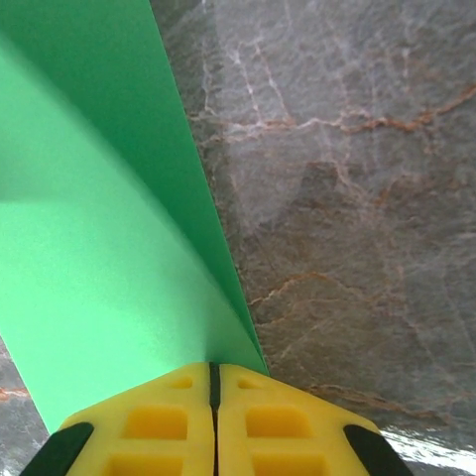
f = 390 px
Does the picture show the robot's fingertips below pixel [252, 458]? no
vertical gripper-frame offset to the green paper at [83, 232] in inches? up 1.3
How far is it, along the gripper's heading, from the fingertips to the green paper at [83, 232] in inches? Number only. 0.6
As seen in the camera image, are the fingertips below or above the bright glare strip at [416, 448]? above
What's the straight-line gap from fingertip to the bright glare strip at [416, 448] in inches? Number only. 1.7
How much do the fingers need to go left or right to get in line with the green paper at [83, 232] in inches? left 1.3
